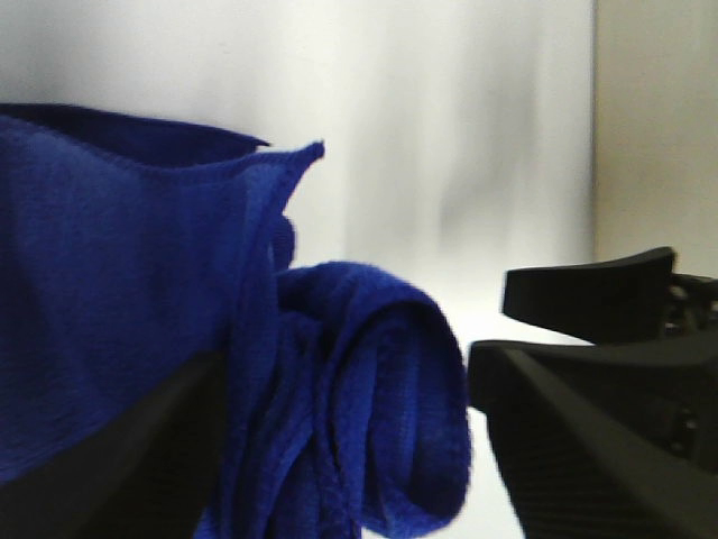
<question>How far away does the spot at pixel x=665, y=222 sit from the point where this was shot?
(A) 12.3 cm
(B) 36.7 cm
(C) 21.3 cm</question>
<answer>B</answer>
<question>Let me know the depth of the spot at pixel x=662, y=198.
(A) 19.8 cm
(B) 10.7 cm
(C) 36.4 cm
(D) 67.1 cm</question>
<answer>C</answer>
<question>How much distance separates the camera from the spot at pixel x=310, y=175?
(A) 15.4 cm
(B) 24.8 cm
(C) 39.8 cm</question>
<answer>B</answer>
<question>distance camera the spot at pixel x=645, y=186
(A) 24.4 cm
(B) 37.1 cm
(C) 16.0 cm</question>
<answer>B</answer>
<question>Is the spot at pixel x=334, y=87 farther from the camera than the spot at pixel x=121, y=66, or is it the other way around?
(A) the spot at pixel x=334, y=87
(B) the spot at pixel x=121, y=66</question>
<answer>A</answer>
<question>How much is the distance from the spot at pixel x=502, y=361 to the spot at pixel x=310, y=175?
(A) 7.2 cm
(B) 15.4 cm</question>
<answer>B</answer>
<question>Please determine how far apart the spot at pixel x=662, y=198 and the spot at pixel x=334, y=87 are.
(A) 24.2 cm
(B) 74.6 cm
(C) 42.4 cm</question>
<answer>A</answer>
